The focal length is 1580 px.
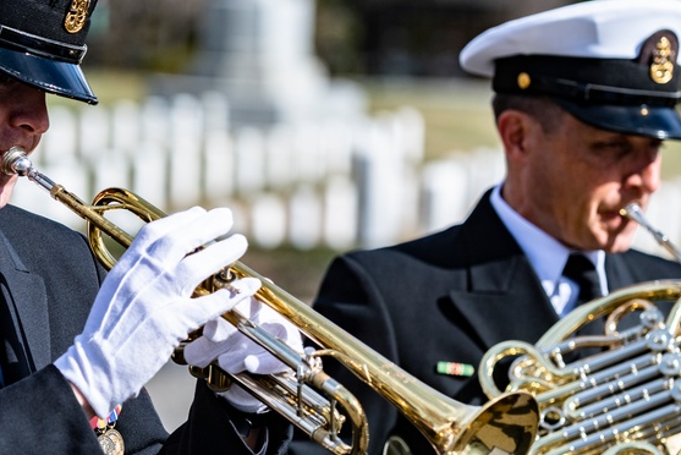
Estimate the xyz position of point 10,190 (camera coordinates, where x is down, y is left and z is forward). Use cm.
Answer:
(-6, 51, 244)

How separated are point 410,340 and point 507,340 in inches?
8.2

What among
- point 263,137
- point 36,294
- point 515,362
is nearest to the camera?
point 36,294

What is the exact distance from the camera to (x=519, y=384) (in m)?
2.99

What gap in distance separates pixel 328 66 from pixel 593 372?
42.7 metres

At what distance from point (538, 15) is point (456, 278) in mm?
659

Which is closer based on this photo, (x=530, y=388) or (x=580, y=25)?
(x=530, y=388)

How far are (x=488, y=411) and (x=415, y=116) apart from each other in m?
22.1

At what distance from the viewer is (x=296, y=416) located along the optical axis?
242 centimetres

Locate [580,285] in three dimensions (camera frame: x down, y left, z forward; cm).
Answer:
(13, -53, 355)

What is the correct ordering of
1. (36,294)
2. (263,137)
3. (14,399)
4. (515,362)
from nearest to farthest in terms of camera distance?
(14,399) < (36,294) < (515,362) < (263,137)

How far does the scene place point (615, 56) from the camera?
3.53 meters

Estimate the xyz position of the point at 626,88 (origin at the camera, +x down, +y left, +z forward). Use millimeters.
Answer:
(-303, -626, 3508)

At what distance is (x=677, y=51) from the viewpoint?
3686 mm

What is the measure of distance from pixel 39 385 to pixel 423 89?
1468 inches

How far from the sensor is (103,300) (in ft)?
7.21

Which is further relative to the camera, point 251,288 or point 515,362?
point 515,362

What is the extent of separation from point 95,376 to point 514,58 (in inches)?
69.5

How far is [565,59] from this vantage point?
3544 mm

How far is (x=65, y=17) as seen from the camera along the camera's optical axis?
241 cm

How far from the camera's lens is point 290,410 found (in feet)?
7.91

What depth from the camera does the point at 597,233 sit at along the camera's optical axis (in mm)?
3461
